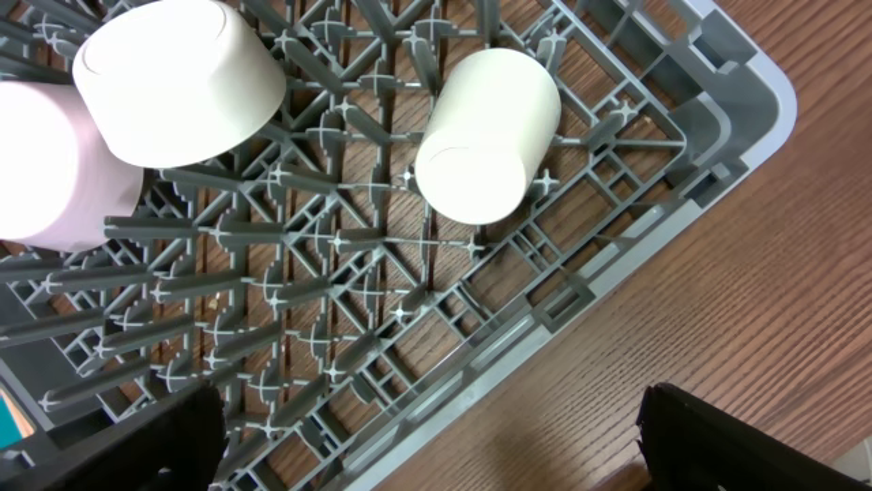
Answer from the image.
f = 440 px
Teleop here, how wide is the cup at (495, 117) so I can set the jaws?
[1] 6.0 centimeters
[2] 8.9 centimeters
1
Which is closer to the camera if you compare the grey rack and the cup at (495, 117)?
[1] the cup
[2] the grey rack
1
